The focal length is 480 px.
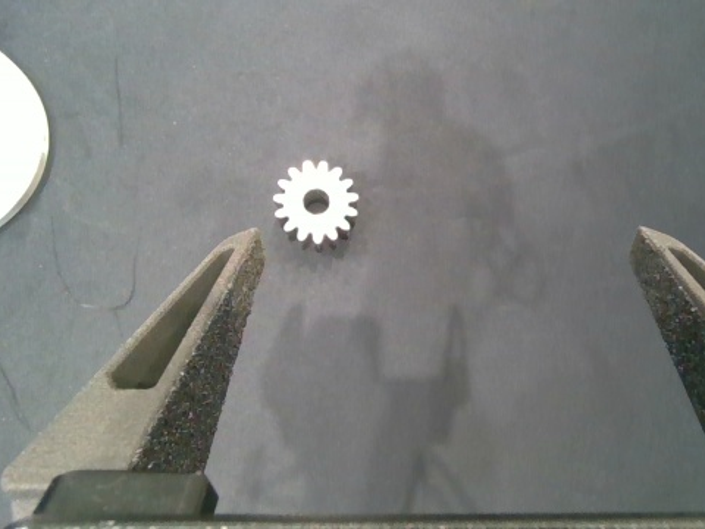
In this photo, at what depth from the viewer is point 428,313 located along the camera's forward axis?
321 mm

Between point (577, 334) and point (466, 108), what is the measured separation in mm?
181

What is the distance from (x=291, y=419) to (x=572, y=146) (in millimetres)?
276

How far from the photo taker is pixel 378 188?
12.93 inches

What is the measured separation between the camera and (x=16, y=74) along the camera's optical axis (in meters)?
0.318

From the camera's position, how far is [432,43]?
0.342 metres

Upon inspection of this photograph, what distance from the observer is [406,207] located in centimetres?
32.8

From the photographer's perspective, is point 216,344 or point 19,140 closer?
point 216,344

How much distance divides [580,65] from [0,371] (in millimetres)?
441

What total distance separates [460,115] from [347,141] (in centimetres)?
8.4

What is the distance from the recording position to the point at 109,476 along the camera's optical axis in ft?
0.221

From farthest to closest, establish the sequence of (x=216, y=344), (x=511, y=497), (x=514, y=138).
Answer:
(x=514, y=138), (x=511, y=497), (x=216, y=344)

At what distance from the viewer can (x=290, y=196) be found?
0.963 ft

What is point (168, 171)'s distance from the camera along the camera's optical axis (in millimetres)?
324

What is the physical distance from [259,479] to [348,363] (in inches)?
3.55

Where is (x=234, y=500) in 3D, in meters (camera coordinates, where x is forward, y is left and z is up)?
(0.304, 0.073, -0.147)

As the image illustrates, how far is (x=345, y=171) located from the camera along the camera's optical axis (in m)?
0.329

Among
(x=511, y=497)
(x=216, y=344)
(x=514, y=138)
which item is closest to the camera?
(x=216, y=344)

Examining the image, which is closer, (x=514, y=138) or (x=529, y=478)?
(x=529, y=478)

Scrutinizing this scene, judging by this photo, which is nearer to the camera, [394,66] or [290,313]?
[290,313]

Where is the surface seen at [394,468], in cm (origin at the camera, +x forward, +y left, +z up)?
(30.9, -2.8, -13.3)

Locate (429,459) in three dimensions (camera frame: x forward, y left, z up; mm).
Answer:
(311, -51, -129)

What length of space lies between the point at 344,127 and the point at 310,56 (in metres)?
0.056
